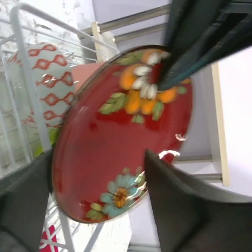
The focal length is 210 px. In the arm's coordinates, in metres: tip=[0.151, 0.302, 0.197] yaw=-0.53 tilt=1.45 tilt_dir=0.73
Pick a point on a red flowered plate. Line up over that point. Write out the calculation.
Red flowered plate: at (115, 142)
Spot straight below the gripper: (85, 156)
Gap right in the picture ≈ 0.027 m
Gap up in the picture ≈ 0.017 m
Picture right, in the arm's axes = (cos(yaw), sin(yaw)) = (cos(-0.53), sin(-0.53)) = (0.863, -0.506)
Picture up, in the arm's axes = (-sin(yaw), cos(yaw)) = (0.506, 0.863)
Move = gap right × picture right + gap up × picture up = 0.027 × (0.863, -0.506) + 0.017 × (0.506, 0.863) = (0.032, 0.001) m
Target = tip + move = (0.151, 0.302) + (0.032, 0.001) = (0.183, 0.303) m
Length of the move = √(0.032² + 0.001²) = 0.032 m
Lined up to begin with (within 0.02 m)? 0.032 ≥ 0.02, so no
